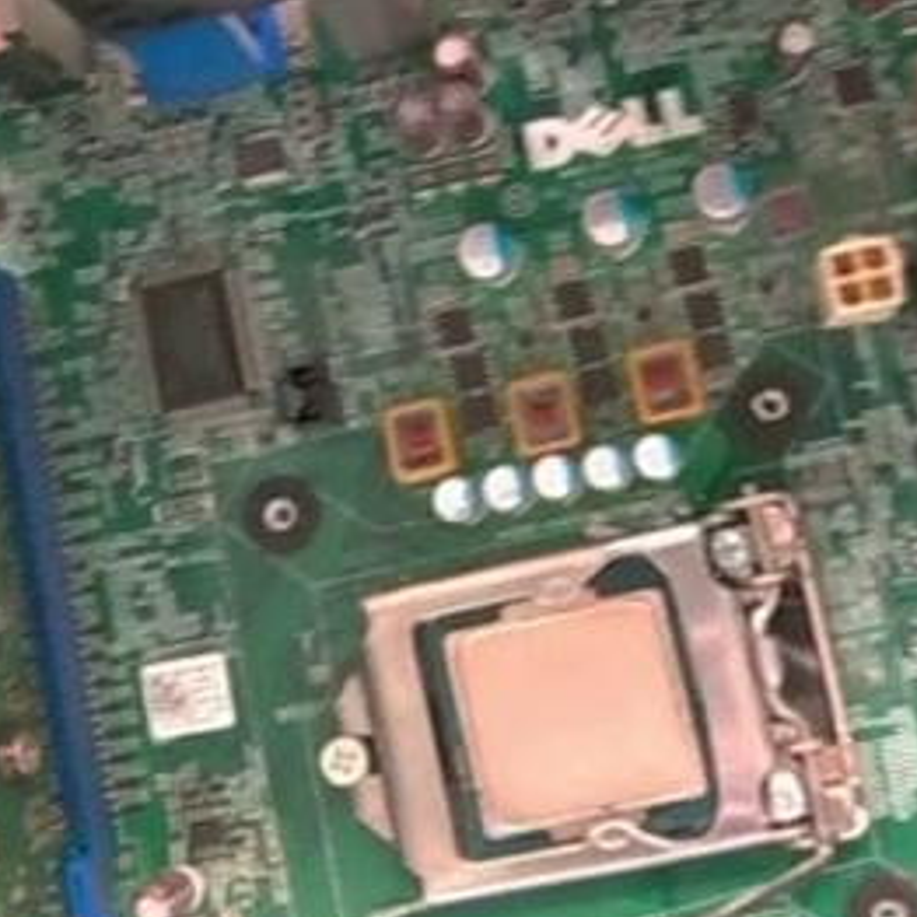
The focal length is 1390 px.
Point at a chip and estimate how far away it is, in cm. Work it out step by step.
Pixel: (197, 330)
Edge pixels: (184, 274), (208, 408)
Span in pixels = √((208 - 184)² + (408 - 274)²) = 136 px
Actual span ≈ 2.1 cm
Depth = focal length · actual span / span in pixels = 1390 · 2.1 / 136 = 21.5 cm
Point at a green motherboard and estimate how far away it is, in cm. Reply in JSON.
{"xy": [600, 498], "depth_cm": 20.6}
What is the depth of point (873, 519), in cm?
20.3
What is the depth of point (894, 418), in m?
0.204
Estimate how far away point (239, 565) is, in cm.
21.2
